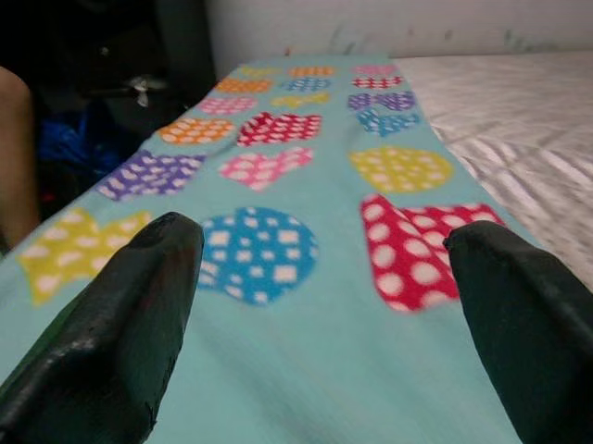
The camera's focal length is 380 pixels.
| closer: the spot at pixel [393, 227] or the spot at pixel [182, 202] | spot at pixel [393, 227] |
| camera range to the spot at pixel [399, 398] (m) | 0.20 |
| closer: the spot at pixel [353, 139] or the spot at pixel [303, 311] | spot at pixel [303, 311] |
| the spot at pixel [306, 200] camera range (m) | 0.40 |
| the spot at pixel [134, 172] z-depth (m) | 0.50 |
